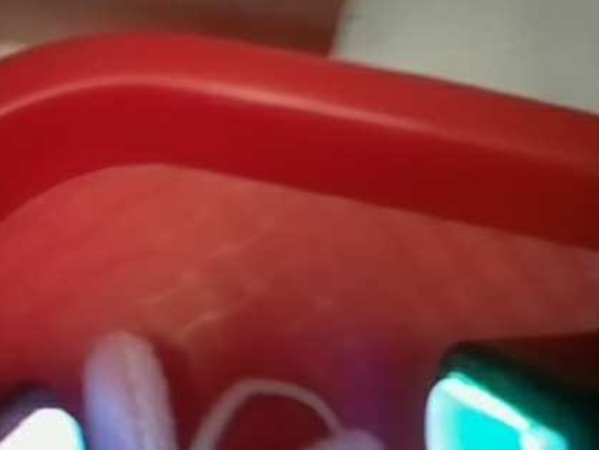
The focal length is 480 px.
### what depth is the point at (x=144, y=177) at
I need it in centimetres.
Looks like 8.6 centimetres.

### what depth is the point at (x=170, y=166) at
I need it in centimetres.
Looks like 8.6 centimetres.

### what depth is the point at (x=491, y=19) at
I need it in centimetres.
Looks like 10.8 centimetres.

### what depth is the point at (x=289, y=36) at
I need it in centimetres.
Looks like 8.0 centimetres.

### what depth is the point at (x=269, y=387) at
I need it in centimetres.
Looks like 8.1 centimetres.

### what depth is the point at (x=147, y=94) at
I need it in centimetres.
Looks like 7.3 centimetres.

